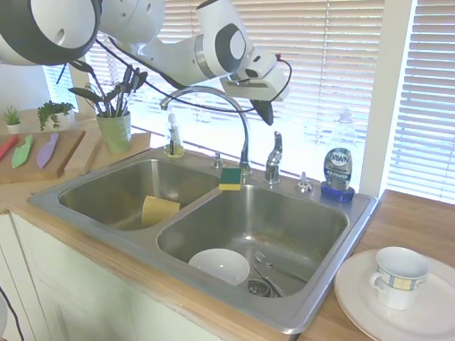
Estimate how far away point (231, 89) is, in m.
0.910
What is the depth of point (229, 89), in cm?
91.5
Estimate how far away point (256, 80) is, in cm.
79.3
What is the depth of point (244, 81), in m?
0.827
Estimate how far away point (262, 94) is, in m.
0.837
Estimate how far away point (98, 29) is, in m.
0.498
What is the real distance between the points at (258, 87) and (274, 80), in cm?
5.8
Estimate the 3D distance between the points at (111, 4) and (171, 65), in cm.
26.4
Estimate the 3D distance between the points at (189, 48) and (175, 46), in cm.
4.1
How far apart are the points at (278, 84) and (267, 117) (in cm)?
13.9
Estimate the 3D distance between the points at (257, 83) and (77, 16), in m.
0.514
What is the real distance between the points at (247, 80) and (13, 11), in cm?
55.9
